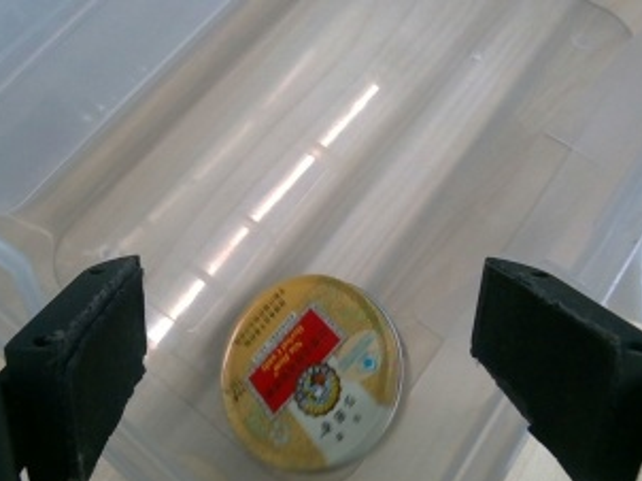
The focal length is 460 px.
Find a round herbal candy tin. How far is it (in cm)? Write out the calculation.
Position in the image: (311, 365)
Edges: (311, 275), (311, 471)
Size in the image = 471 - 275 = 196 px
Real size ≈ 7.4 cm
Distance from the camera = focal length · real size / size in the image = 460 · 7.4 / 196 = 17.4 cm
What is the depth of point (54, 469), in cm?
6.7
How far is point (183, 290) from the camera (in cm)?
21.7
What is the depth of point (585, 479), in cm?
7.0
